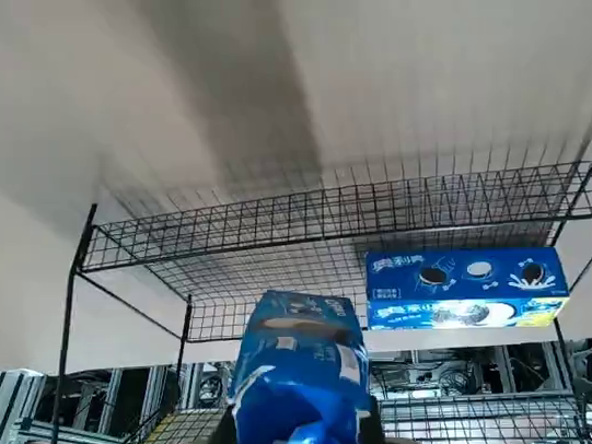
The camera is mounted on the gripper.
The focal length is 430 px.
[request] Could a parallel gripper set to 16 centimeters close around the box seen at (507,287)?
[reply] Yes.
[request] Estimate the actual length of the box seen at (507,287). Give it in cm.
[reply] 17.0
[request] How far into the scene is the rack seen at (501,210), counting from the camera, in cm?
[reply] 35.8
